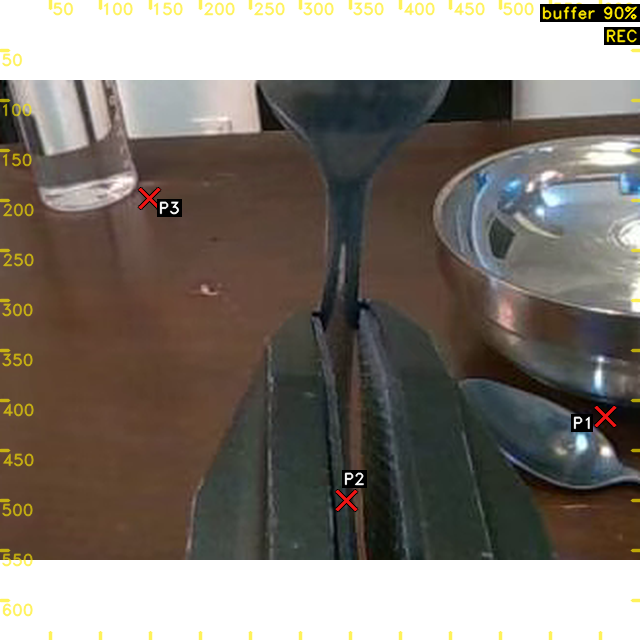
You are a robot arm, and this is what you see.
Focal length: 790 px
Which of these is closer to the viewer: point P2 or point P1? point P2
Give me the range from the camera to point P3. around 55.9cm
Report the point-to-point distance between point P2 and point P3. around 51.1cm
